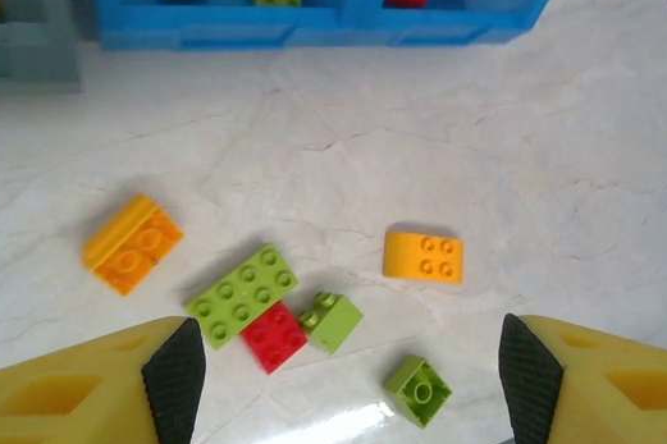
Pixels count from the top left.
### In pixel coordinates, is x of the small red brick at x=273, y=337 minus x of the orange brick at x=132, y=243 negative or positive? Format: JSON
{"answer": "positive"}

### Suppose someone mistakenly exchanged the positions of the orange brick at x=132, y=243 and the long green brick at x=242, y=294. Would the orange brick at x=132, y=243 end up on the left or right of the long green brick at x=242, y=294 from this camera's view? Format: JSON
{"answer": "right"}

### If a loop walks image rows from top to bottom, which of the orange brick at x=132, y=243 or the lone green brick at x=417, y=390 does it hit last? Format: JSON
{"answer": "the lone green brick"}

